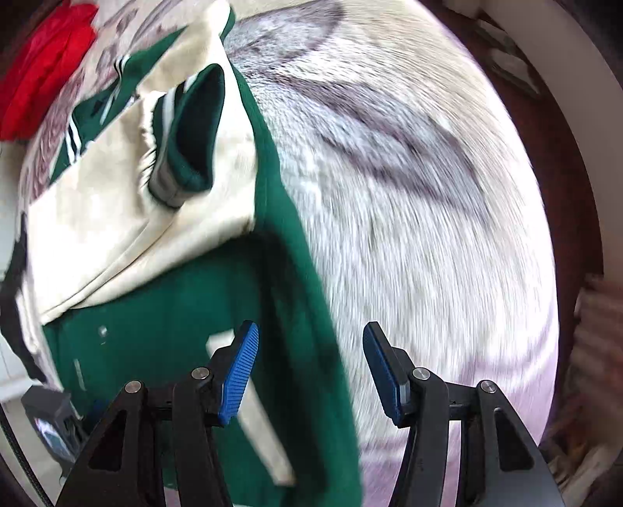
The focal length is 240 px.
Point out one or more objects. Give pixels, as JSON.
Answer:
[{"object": "red garment", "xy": [47, 66]}]

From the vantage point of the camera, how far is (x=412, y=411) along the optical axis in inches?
2.37

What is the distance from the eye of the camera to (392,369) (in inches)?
3.03
